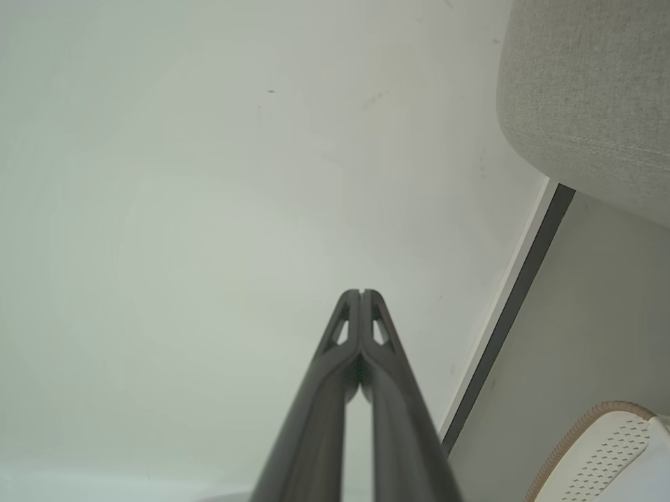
[request] which is nearer, the surface at [169, 111] or the surface at [490, 362]
[reply] the surface at [169, 111]
[request] Which is closer: the surface at [495, 430], the surface at [114, 84]?
[reply] the surface at [114, 84]
[request] Depth estimate for the surface at [136, 319], please.
[reply] 74.3 cm
[request] Give me the range from the camera to the surface at [59, 297].
[reply] 72.0 cm
[request] Find the distance between the surface at [265, 418] and the camera.
[reply] 85.0 cm
[request] Using depth, how far is the surface at [490, 362] from the surface at [59, 297]?
[reply] 96.1 cm
